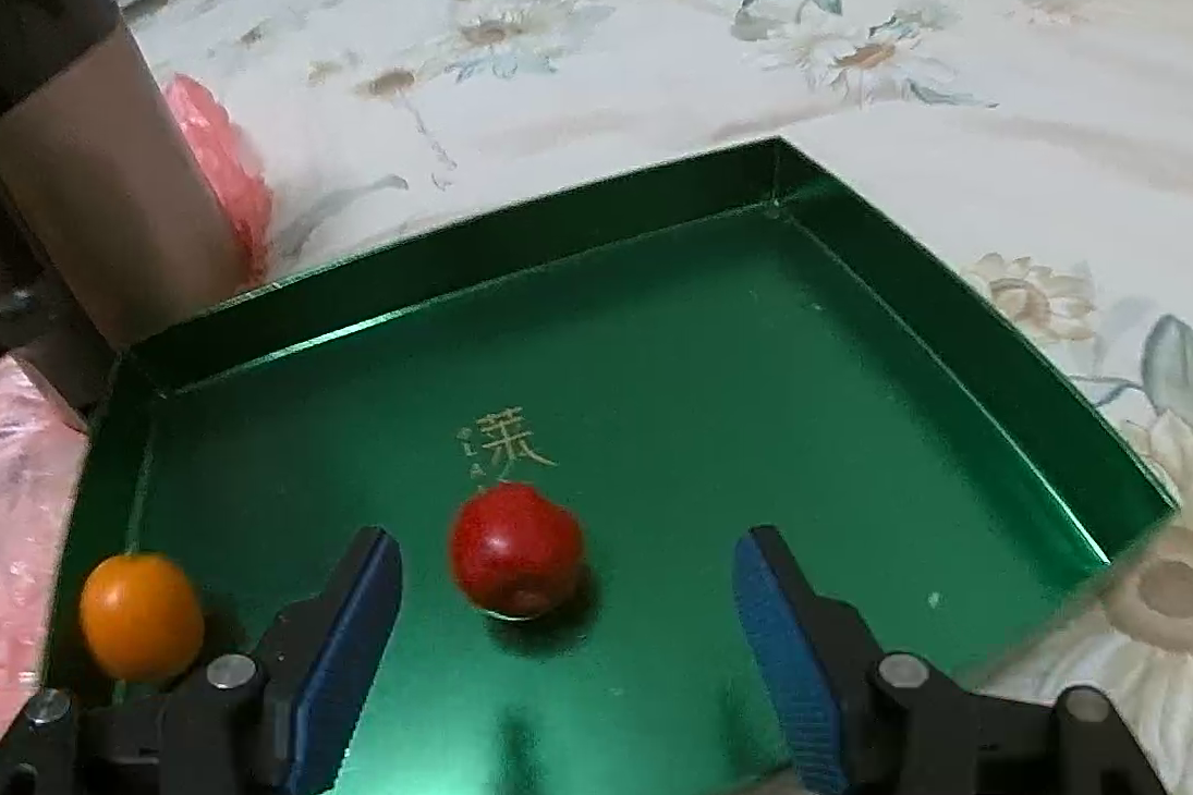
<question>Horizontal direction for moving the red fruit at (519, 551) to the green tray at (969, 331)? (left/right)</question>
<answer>right</answer>
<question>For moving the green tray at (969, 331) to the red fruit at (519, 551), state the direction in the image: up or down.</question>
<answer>down</answer>
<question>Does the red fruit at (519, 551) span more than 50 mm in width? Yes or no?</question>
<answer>No</answer>
